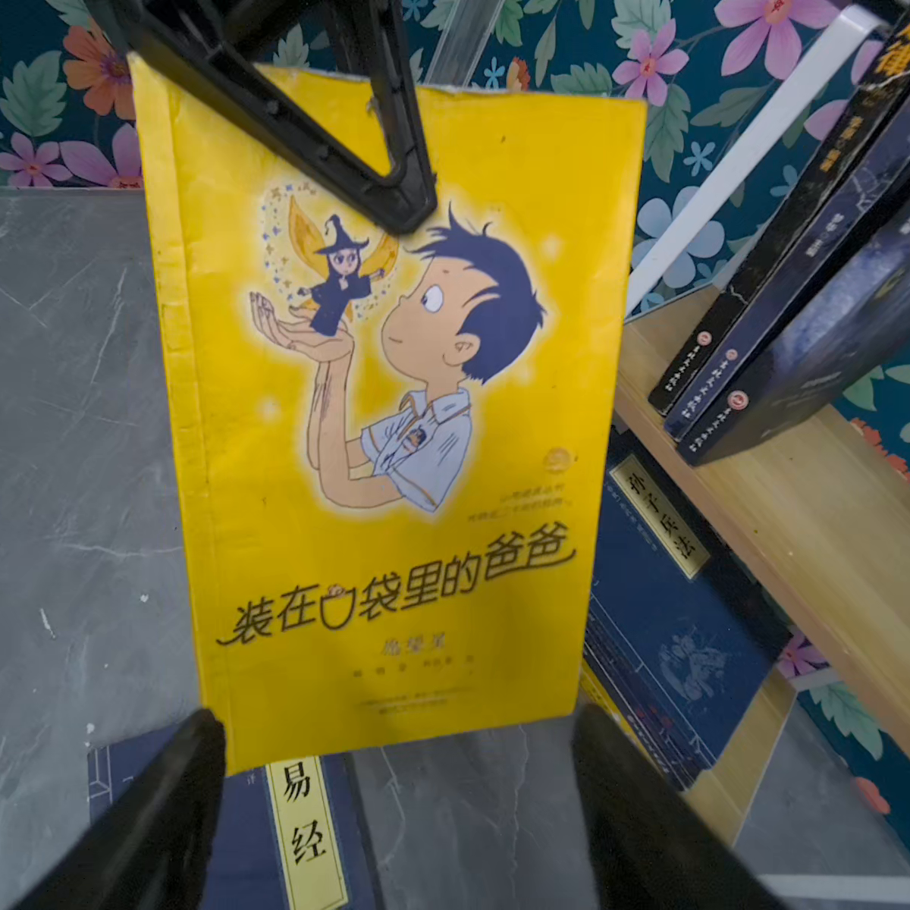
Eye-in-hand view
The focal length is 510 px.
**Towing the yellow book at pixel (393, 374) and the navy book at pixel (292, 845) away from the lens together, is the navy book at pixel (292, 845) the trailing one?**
no

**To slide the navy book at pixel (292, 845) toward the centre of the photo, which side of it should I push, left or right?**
left

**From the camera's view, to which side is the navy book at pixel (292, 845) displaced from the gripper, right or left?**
left

